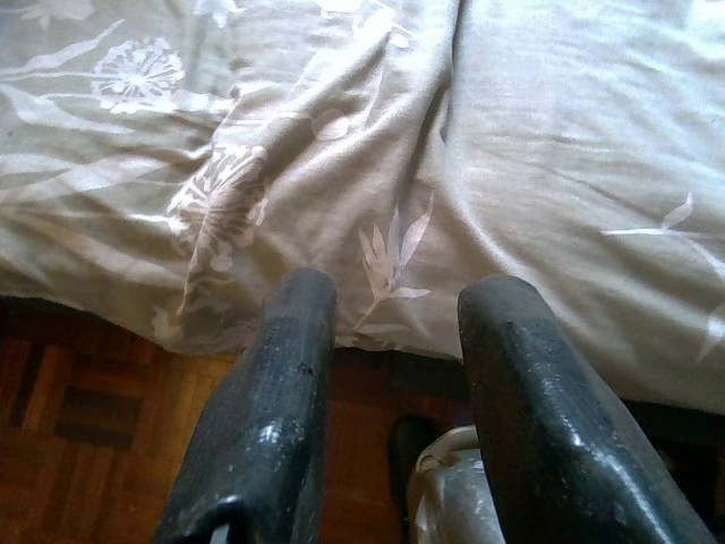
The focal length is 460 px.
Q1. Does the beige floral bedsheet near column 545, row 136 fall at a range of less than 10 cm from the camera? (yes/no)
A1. no

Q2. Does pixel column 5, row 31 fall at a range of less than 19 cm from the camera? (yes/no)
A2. no

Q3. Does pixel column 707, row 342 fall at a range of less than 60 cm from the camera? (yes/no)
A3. yes

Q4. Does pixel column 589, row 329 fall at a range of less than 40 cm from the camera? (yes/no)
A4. yes

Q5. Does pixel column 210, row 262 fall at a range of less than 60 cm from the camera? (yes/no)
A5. yes

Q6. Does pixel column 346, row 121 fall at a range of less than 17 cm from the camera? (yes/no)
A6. no

